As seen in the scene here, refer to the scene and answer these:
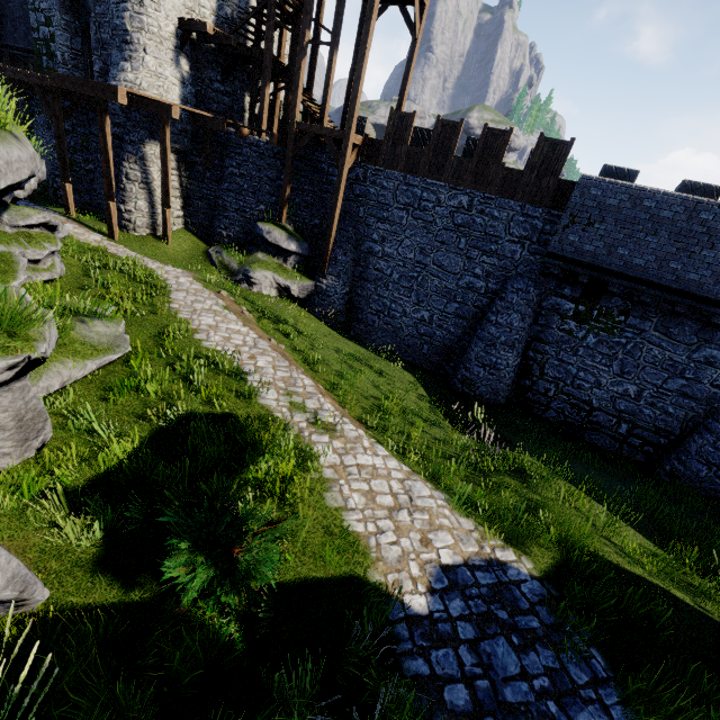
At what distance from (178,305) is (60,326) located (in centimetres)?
426

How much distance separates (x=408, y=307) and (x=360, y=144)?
7348 millimetres

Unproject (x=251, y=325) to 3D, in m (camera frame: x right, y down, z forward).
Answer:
(-3.57, -1.13, 11.83)

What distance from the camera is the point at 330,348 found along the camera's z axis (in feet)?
48.0

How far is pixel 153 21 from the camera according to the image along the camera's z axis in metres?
15.7

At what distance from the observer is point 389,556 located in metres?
5.39

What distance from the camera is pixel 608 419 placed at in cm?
1412

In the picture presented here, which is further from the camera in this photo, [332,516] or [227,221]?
[227,221]

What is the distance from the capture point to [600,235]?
40.0ft

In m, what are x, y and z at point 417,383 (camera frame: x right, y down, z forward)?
(2.42, 0.96, 15.04)

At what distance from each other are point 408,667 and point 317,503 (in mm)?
2518

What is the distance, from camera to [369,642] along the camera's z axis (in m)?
4.34

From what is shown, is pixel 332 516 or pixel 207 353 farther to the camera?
pixel 207 353

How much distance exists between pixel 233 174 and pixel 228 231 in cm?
273

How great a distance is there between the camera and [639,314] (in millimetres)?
12500

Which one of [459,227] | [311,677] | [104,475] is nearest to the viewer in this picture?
[311,677]

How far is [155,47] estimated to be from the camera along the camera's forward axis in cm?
1611

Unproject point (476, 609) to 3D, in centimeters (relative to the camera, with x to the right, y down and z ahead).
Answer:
(162, 347, 502)

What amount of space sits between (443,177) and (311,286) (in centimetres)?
756

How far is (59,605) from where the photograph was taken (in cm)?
394

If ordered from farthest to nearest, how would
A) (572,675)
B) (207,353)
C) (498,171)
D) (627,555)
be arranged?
1. (498,171)
2. (207,353)
3. (627,555)
4. (572,675)

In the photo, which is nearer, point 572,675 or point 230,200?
point 572,675

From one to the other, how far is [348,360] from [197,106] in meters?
16.3
